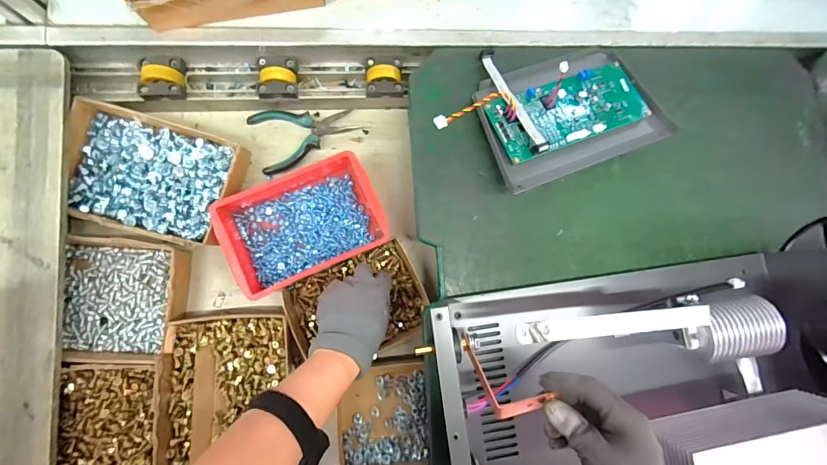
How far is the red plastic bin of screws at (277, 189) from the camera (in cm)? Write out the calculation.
Opposite edges: (224, 256), (374, 188)
Physical span across the view ≈ 22.1 cm
Span in pixels = √((374 − 224)² + (256 − 188)²) = 165 px
Focal length ≈ 370 px
Depth = focal length × physical span ÷ span in pixels = 370 × 22.1 ÷ 165 = 49.6 cm
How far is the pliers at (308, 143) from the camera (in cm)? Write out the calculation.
Opposite edges: (262, 170), (368, 129)
Physical span across the view ≈ 16.3 cm
Span in pixels = √((368 − 262)² + (170 − 129)²) = 114 px
Depth = focal length × physical span ÷ span in pixels = 370 × 16.3 ÷ 114 = 52.9 cm
